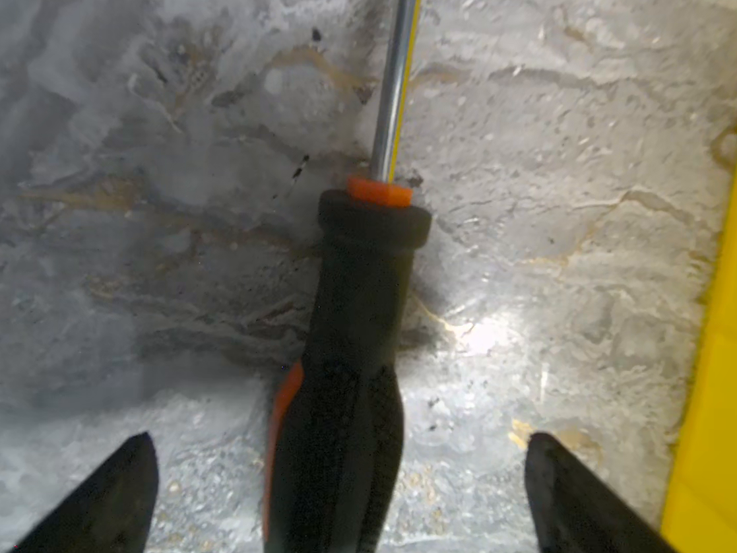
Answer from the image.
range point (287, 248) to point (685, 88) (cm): 10.9
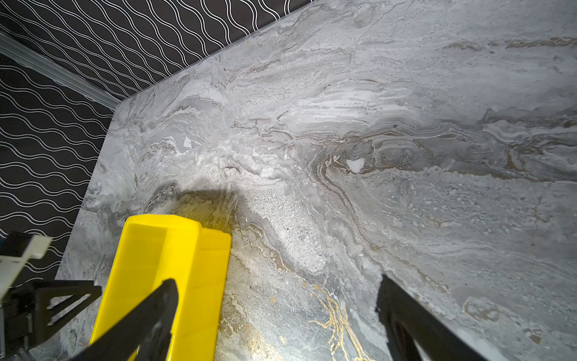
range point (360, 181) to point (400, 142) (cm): 6.0
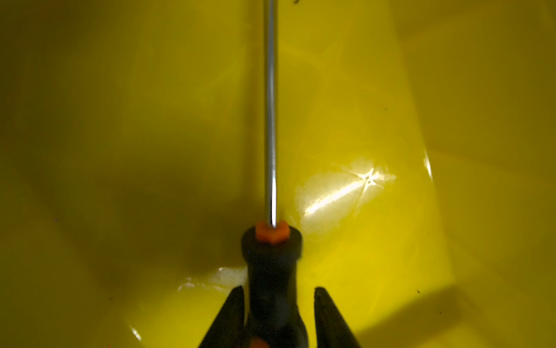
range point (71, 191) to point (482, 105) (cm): 15.2
